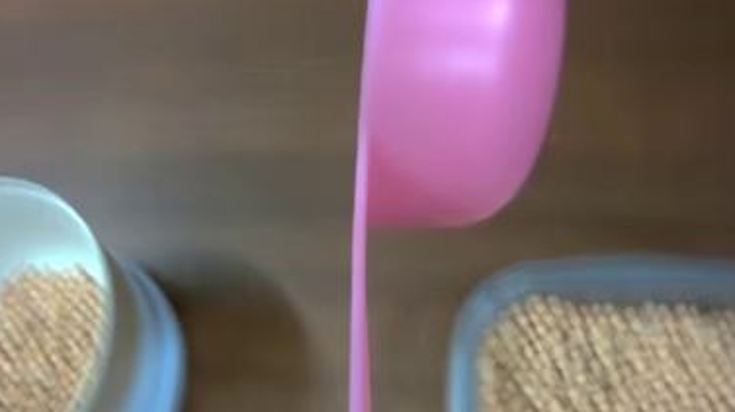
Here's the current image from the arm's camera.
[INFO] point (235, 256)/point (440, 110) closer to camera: Point (440, 110)
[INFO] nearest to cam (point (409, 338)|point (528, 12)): Point (528, 12)
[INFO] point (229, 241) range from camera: 16 inches
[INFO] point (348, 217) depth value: 16 inches
